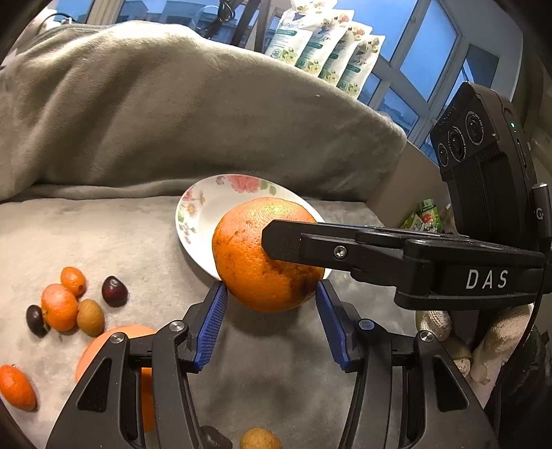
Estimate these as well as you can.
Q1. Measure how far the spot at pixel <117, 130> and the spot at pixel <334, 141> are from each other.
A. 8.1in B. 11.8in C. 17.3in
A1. B.

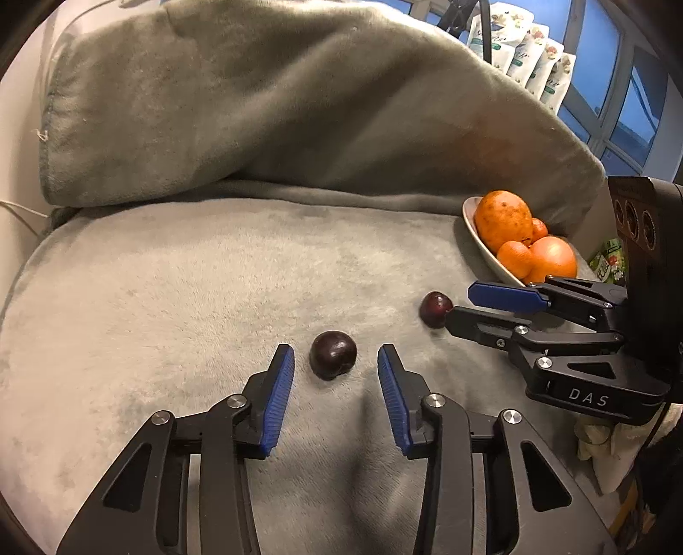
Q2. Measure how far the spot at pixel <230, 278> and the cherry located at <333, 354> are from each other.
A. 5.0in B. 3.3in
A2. B.

